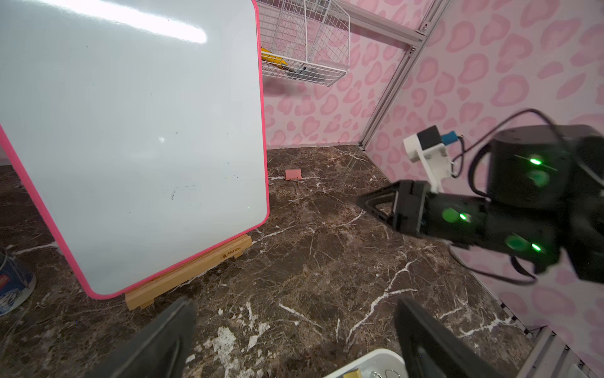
**Question:** As seen in the photo, which lies farther from the camera: the spot at pixel <288, 72> or the spot at pixel <194, 88>?
**Answer:** The spot at pixel <288, 72>.

**Question:** What's the spatial distance between the spot at pixel <417, 243> and the spot at pixel <288, 72>? A rough figure will do.
**Answer:** 0.53 m.

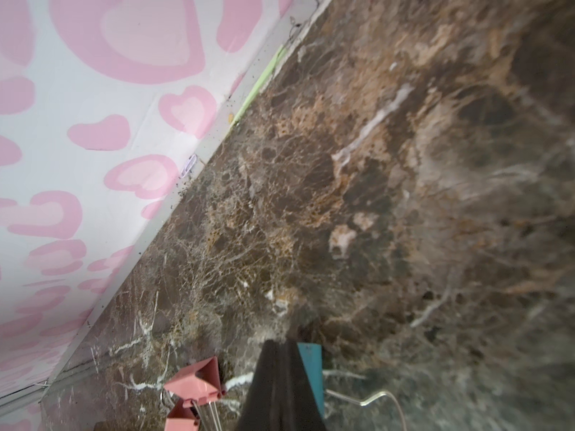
**Question:** As seen in the photo, which lies farther from the camera: the spot at pixel <119, 362> or the spot at pixel <338, 274>?
**Answer:** The spot at pixel <119, 362>.

**Question:** What's the spatial distance between the spot at pixel <338, 274> and the spot at pixel <138, 223>? A rough figure will do.
**Answer:** 0.24 m.

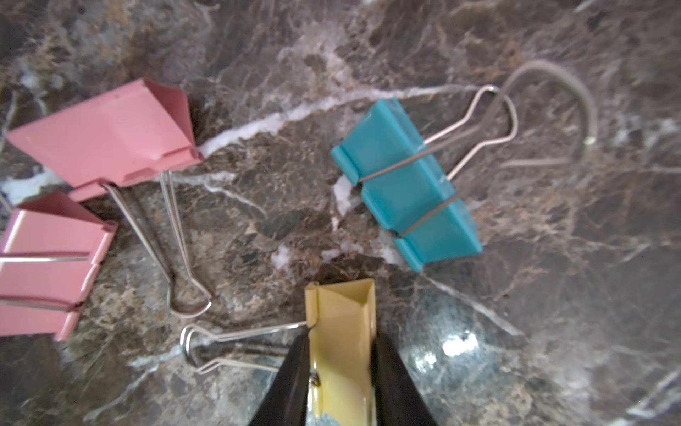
**Question:** As seen in the photo, which lies farther from the camera: the spot at pixel <417, 290> or the spot at pixel <413, 143>?
**Answer:** The spot at pixel <417, 290>.

**Question:** What's the spatial distance between the spot at pixel <75, 207> and the spot at pixel <417, 290>? A rough figure will do.
**Answer:** 0.14 m.

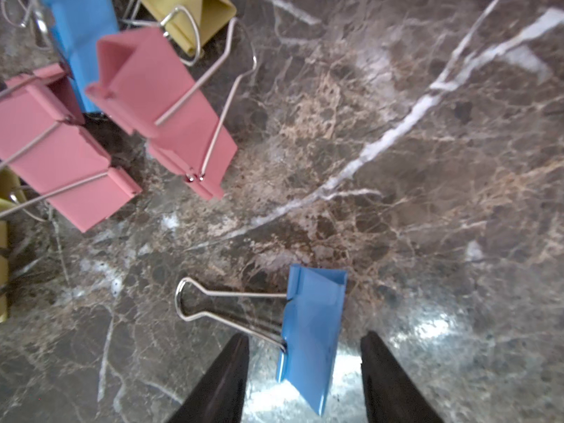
**Question:** As seen in the photo, which lies farther from the camera: the spot at pixel <138, 322> or the spot at pixel <398, 324>?
**Answer:** The spot at pixel <138, 322>.

**Question:** What's the spatial distance between the spot at pixel <163, 296> and the spot at pixel <138, 322>? A rough figure will do.
**Answer:** 0.02 m.

